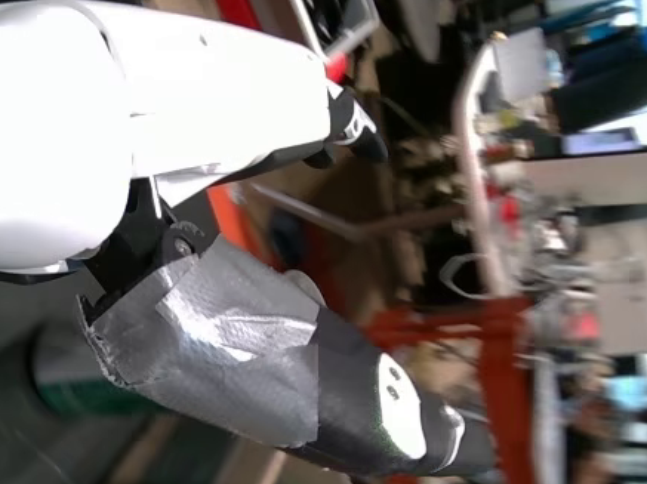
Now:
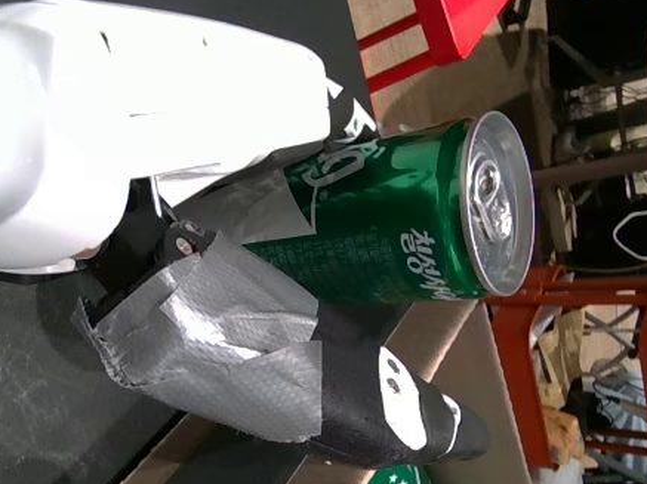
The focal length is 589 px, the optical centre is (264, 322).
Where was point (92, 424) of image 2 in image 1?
out of view
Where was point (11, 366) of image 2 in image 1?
out of view
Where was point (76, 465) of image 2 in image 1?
out of view
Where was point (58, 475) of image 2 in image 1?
out of view
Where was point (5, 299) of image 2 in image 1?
out of view
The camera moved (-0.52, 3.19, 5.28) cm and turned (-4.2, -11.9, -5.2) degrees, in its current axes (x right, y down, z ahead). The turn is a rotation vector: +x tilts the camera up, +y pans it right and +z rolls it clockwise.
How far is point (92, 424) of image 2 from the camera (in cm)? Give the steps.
Same point in image 1: out of view, so can't triangulate
Estimated depth ≈ 21.9 cm
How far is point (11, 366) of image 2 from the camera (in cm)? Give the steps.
Same point in image 1: out of view, so can't triangulate
Estimated depth ≈ 19.6 cm
